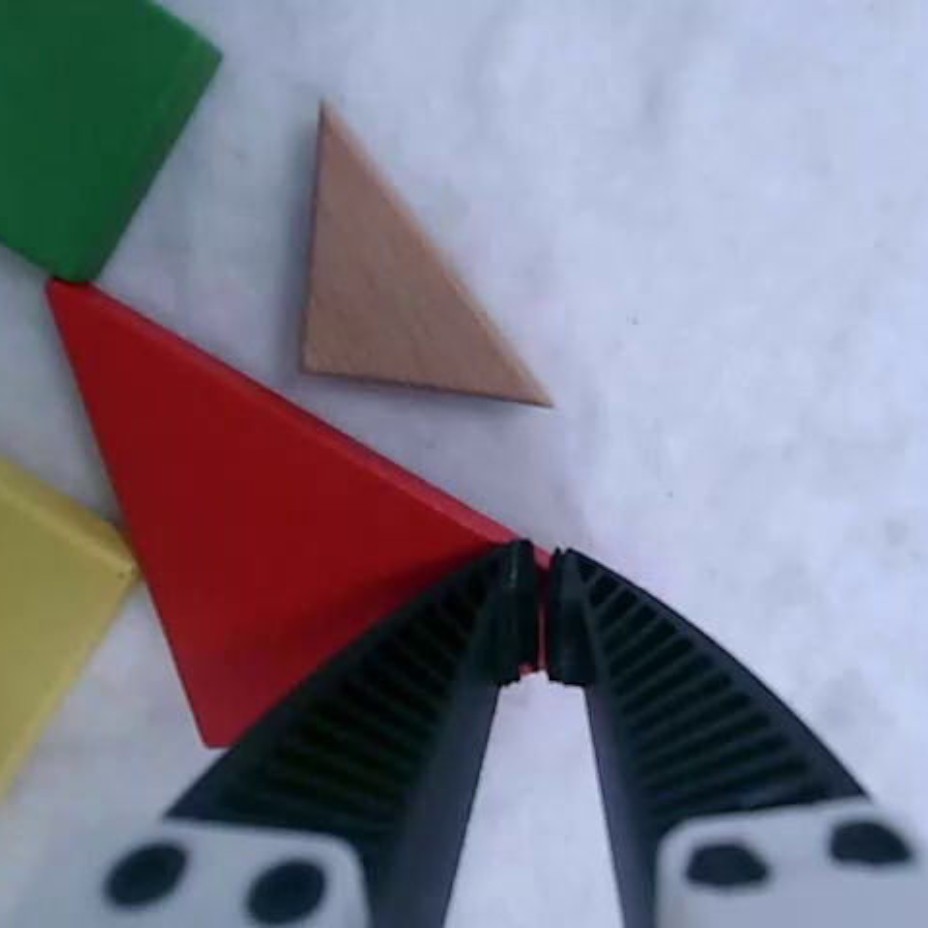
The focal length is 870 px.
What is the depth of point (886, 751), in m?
0.143
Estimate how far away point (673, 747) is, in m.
0.092
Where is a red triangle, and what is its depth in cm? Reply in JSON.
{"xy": [254, 524], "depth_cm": 11.9}
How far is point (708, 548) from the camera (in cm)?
13.5
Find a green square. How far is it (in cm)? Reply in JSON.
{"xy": [51, 115], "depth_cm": 10.9}
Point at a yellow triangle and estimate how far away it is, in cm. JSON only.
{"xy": [2, 617], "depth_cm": 12.1}
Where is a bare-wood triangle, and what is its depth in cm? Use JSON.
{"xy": [391, 289], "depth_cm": 11.7}
